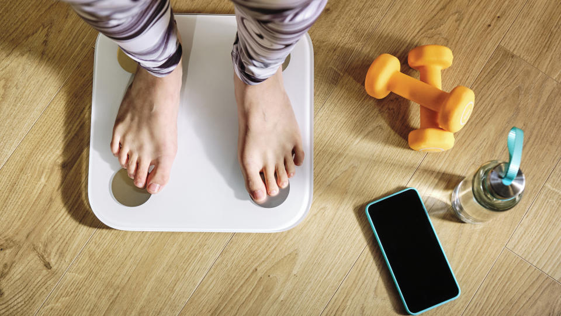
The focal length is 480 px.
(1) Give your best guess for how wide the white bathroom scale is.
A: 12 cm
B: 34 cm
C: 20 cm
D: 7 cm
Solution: B: 34 cm
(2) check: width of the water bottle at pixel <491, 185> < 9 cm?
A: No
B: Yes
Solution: B: Yes
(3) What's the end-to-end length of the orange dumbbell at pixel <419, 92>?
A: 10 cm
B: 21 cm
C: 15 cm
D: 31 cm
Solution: C: 15 cm
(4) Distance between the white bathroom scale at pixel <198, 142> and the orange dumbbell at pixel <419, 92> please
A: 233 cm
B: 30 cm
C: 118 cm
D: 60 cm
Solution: B: 30 cm
